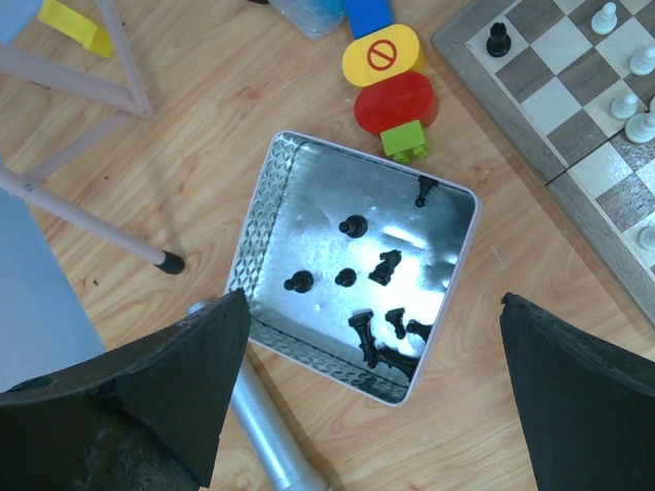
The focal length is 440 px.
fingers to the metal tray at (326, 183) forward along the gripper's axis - 21 cm
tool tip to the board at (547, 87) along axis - 21 cm
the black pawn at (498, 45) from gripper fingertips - 25 cm
